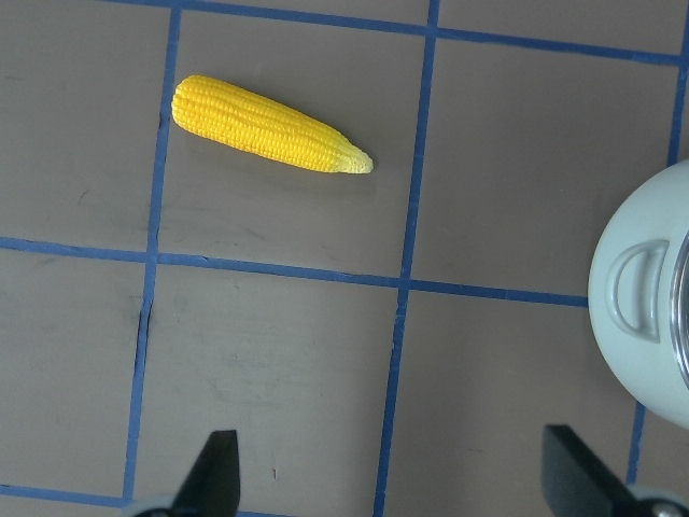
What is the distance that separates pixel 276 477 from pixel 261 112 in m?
0.340

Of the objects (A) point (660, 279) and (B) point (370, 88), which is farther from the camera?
(B) point (370, 88)

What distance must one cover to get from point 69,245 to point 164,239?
90 mm

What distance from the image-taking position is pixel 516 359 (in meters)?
0.477

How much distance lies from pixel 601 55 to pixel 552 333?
0.269 metres

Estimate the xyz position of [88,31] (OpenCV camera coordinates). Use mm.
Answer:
(-246, -213, 468)

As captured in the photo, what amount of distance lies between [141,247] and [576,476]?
0.437 metres

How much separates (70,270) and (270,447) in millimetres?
254

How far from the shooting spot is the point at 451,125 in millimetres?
473

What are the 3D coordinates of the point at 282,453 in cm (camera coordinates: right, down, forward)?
(-6.4, 18.8, 47.7)

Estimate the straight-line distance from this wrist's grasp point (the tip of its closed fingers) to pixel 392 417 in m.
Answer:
0.332

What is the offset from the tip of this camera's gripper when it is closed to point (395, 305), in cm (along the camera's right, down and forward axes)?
(3.3, -1.3, 31.5)

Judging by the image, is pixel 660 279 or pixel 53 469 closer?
pixel 660 279

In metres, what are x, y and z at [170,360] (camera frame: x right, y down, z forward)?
(-0.170, 0.098, 0.475)

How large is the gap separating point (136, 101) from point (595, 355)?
501mm

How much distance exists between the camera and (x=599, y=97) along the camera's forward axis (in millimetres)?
473

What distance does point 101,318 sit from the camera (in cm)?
47.4

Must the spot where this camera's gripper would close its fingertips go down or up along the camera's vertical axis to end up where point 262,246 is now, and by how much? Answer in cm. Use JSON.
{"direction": "up", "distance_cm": 6.9}

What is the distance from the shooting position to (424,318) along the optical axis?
476 millimetres

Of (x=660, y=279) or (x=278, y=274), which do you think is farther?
(x=278, y=274)

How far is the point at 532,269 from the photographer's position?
476 mm

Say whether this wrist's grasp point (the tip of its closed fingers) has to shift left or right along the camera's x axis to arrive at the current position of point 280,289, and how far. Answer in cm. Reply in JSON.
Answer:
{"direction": "left", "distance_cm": 7.7}

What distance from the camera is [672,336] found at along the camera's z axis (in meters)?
0.344

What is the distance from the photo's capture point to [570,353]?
477 mm

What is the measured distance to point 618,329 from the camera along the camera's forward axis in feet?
1.366
